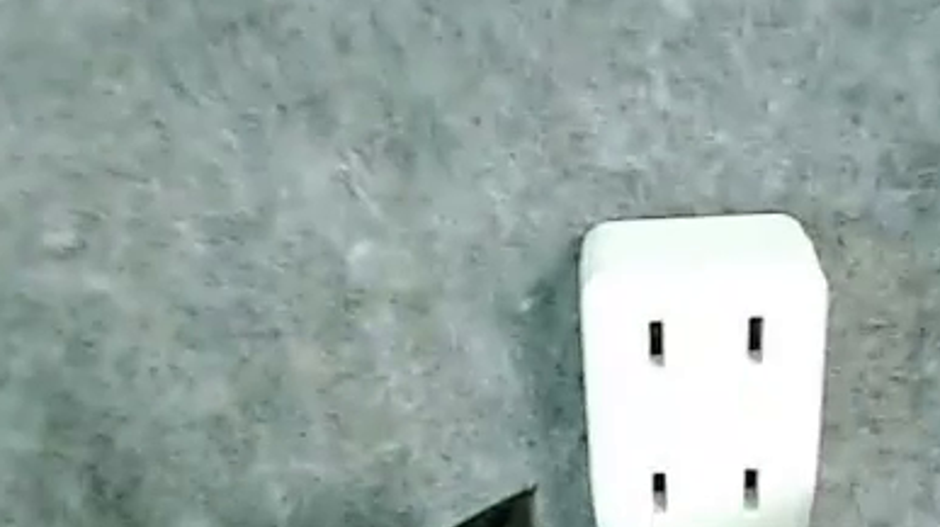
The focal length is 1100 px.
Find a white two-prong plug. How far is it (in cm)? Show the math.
Pixel: (703, 307)
Edges: (587, 415), (823, 405)
Size in the image = √((823 − 587)² + (415 − 405)²) = 236 px
Real size ≈ 2.9 cm
Distance from the camera = focal length × real size / size in the image = 1100 × 2.9 / 236 = 13.5 cm
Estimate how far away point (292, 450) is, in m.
0.161
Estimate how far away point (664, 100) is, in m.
0.139
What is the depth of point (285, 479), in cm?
16.3
